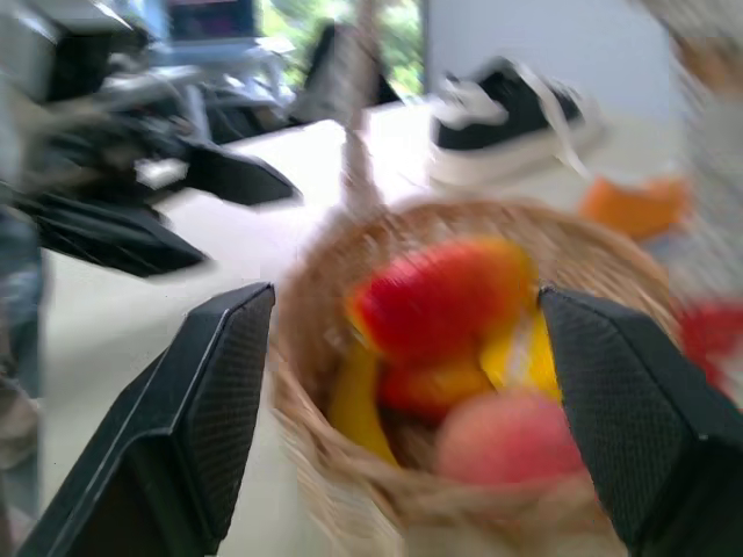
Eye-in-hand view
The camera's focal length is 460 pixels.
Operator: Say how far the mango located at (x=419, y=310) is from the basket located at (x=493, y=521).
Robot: 0.109 meters
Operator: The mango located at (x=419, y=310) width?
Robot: 0.053 meters
